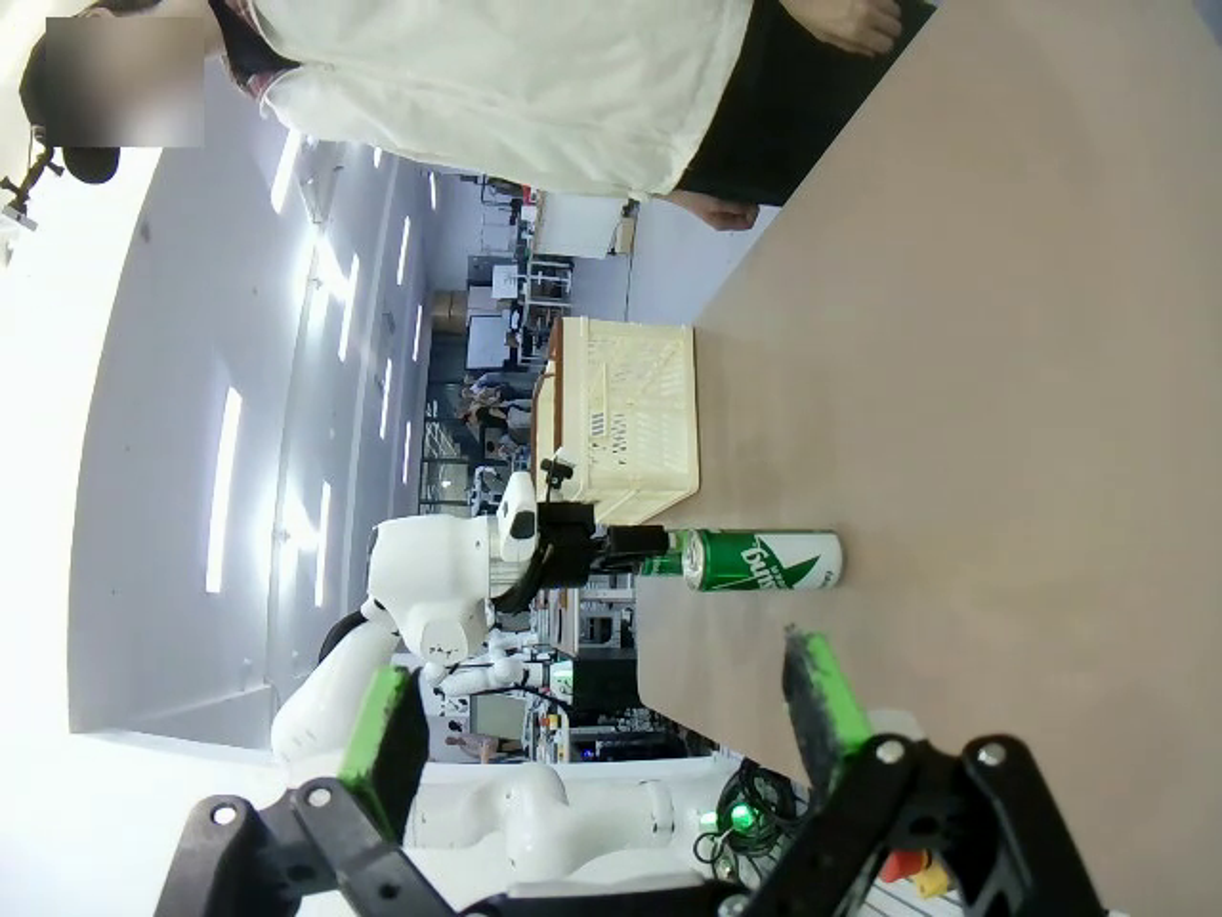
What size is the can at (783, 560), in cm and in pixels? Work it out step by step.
True span ≈ 13.8 cm
Endpoints: (684, 560), (841, 560)
Span in the image = 841 − 684 = 157 px
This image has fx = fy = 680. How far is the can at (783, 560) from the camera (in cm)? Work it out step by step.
Depth = focal length × true span / span in the image = 680 × 13.8 / 157 = 59.8 cm
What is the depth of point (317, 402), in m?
4.15
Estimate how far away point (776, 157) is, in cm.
71.6
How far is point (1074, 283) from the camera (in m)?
0.32
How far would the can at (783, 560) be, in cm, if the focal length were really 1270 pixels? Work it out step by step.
Depth = focal length × true span / span in the image = 1270 × 13.8 / 157 = 111.6 cm
